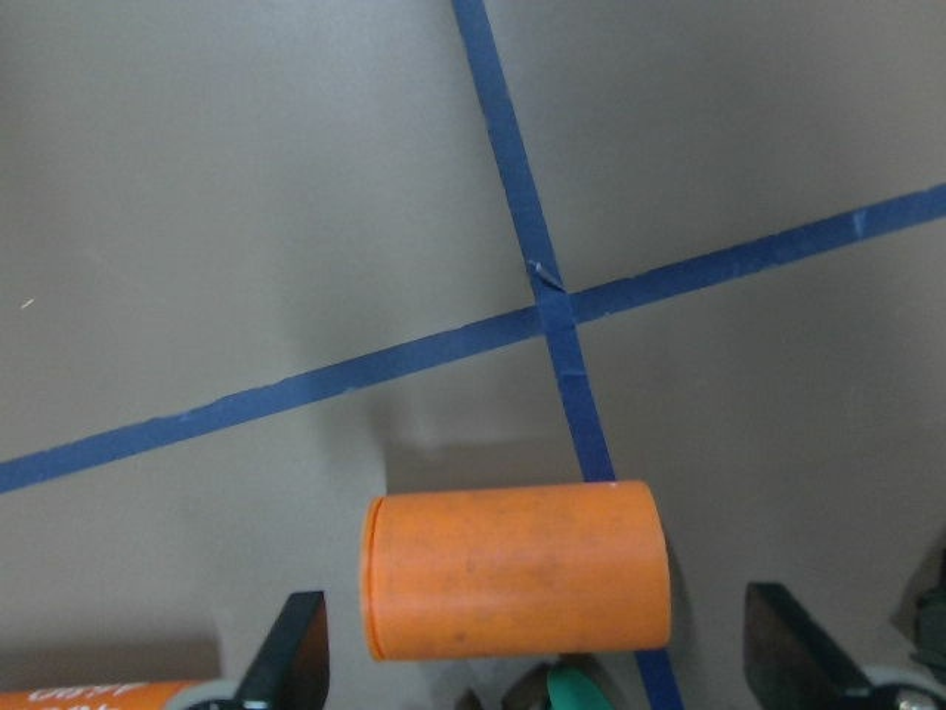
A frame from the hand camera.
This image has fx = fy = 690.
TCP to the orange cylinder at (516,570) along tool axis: 0.021m
